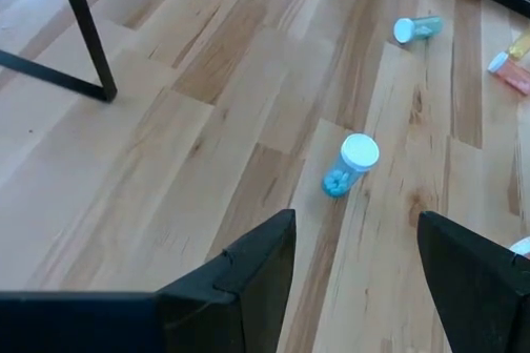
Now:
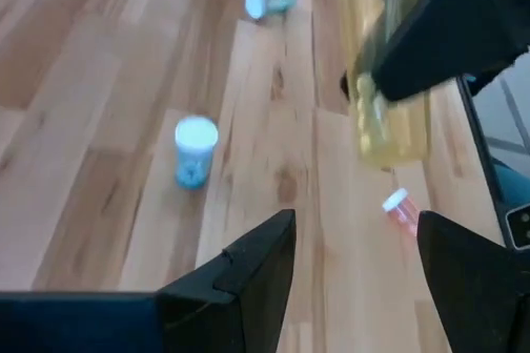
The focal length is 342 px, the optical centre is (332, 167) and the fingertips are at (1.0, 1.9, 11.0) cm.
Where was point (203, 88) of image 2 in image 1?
[351, 104]
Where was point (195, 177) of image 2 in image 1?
[339, 186]
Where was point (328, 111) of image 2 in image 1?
[461, 142]
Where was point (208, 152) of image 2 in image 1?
[365, 167]
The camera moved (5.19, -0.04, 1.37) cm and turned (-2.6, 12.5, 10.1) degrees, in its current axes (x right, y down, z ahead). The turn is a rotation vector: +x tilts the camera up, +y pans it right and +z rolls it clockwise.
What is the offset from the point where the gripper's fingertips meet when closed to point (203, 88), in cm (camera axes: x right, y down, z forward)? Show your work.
Same point in image 1: (351, 104)
Lens distortion: small
Corrected for the turn = (351, 104) rotated by (2.6, -12.5, -10.1) degrees = (263, 91)
Parallax in x = 263 − 203 = 60 px
Pixels from centre = 263 − 332 = -69 px
Depth = (focal length × move right − pixels from centre × move ahead) ÷ parallax = (342 × 5.19 − (-69) × 1.37) ÷ 60 = (1774.98 − (-94.53)) ÷ 60 = 1869.51 ÷ 60 = 31.2 cm
Right of the camera = (x − centre x) × depth ÷ focal length = (203 − 332) × 31.2 ÷ 342 = -11.8 cm
Down from the camera = (y − centre y) × depth ÷ focal length = (88 − 167) × 31.2 ÷ 342 = -7.2 cm
From the fingertips = (right, down, depth) − fingertips = (-11.8, -7.2, 31.2) − (1.0, 1.9, 11.0) = (-12.8, -9.1, 20.2) cm
Between the fingers? no
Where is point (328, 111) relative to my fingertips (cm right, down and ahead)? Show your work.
Same point in image 1: (461, 142)
Lens distortion: small
Corrected for the turn = (461, 142) rotated by (2.6, -12.5, -10.1) degrees = (375, 113)
Parallax in x = 375 − 328 = 47 px
Pixels from centre = 375 − 332 = 43 px
Depth = (focal length × move right − pixels from centre × move ahead) ÷ parallax = (342 × 5.19 − 43 × 1.37) ÷ 47 = (1774.98 − 58.91) ÷ 47 = 1716.07 ÷ 47 = 36.5 cm
Right of the camera = (x − centre x) × depth ÷ focal length = (328 − 332) × 36.5 ÷ 342 = -0.4 cm
Down from the camera = (y − centre y) × depth ÷ focal length = (111 − 167) × 36.5 ÷ 342 = -6.0 cm
From the fingertips = (right, down, depth) − fingertips = (-0.4, -6.0, 36.5) − (1.0, 1.9, 11.0) = (-1.4, -7.9, 25.5) cm
Between the fingers? no
